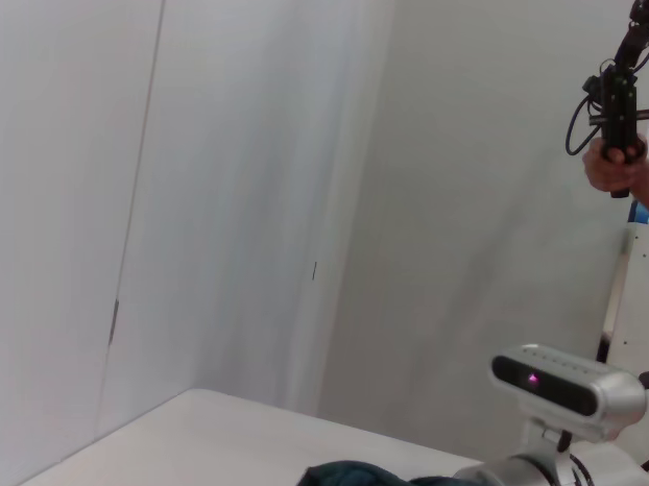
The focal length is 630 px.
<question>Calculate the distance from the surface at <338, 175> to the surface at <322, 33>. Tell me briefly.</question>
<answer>The distance is about 0.36 metres.</answer>
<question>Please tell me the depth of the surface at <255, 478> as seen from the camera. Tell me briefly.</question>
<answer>Close to 0.62 metres.</answer>
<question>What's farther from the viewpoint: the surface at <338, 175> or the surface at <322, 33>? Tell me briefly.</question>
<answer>The more distant is the surface at <338, 175>.</answer>
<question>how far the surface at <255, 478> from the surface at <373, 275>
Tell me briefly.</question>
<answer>roughly 1.00 metres</answer>
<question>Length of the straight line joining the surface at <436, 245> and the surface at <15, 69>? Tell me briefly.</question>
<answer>~1.24 metres</answer>
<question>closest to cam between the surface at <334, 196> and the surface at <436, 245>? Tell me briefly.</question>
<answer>The surface at <334, 196>.</answer>
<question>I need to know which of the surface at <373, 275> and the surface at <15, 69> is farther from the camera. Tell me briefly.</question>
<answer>The surface at <373, 275> lies farther out.</answer>
